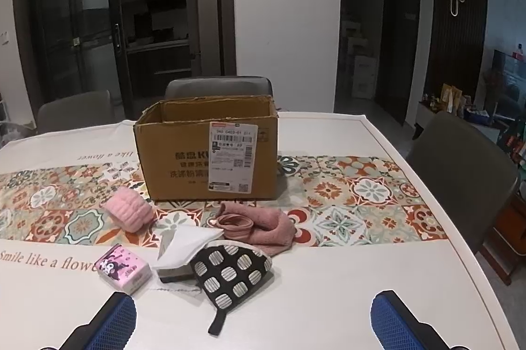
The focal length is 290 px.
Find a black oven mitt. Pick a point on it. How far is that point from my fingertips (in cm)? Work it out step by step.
Where the fingertips would meet: at (255, 288), depth ≈ 12.9 cm
Black oven mitt: at (229, 270), depth ≈ 34.6 cm
Ahead = object depth − fingertip depth = 34.6 − 12.9 = 21.7 cm
Right of the fingertips ≈ -3.0 cm
Down from the fingertips ≈ 3.8 cm
Distance = √(ahead² + right² + down²) = √(21.7² + (-3.0)² + 3.8²) = 22.2 cm
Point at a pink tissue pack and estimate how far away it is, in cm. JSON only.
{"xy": [120, 266], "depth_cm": 35.8}
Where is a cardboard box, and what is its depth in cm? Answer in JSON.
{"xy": [171, 132], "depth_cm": 43.1}
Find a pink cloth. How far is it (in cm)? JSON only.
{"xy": [130, 209], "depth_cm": 42.1}
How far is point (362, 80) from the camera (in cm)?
331.2
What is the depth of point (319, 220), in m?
0.466
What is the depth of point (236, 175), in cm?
48.0
